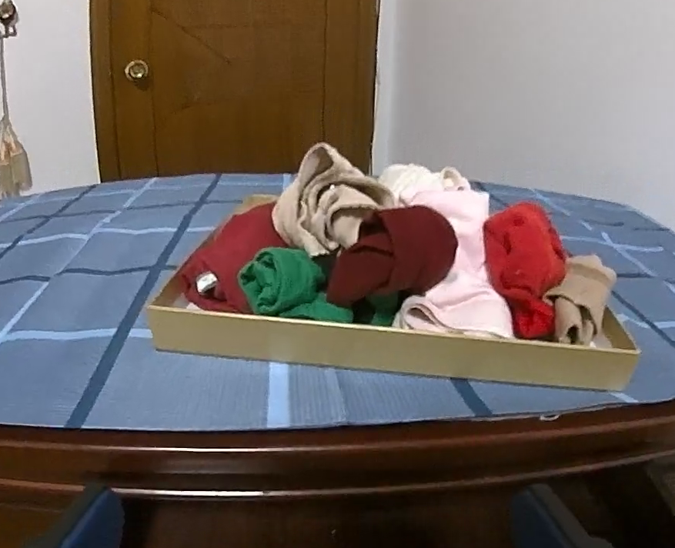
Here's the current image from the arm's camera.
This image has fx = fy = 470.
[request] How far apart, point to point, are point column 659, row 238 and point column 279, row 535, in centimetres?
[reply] about 67.6 centimetres
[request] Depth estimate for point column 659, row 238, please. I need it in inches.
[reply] about 24.0 inches
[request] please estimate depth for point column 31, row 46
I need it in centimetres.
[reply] about 107.0 centimetres
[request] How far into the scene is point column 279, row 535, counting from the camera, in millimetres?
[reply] about 322 millimetres
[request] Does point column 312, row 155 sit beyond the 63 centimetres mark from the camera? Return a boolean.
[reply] false
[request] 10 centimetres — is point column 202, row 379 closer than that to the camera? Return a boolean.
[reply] false
